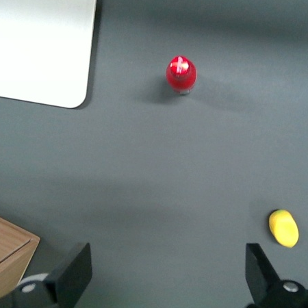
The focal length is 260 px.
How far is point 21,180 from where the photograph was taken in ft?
2.045

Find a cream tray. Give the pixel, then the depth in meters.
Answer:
(21, 48), 0.585 meters

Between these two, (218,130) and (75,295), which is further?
(218,130)

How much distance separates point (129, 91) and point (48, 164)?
24.2 cm

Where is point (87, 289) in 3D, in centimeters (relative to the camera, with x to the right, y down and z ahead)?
(-15.7, 32.4, 63.8)

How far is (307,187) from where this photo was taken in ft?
1.802

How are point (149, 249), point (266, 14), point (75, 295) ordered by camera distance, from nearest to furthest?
point (75, 295) < point (266, 14) < point (149, 249)

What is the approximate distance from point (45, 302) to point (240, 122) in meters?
0.525

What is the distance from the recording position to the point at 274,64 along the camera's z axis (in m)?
0.527

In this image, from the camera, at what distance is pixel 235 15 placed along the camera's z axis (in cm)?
52.5

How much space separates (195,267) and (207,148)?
0.914 ft

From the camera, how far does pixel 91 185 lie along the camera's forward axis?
1.988ft

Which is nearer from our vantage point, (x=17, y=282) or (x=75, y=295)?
(x=75, y=295)

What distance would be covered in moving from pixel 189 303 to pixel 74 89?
55.8 cm

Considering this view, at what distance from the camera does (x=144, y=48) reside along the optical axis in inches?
21.86

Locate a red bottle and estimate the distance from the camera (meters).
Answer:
[181, 74], 0.401 meters

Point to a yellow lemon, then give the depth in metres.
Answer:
(283, 228), 0.517 metres

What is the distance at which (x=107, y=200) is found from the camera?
0.606 m

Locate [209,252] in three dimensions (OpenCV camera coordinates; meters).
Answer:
(0.127, 0.228, 0.594)

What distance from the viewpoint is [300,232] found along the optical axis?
0.562m
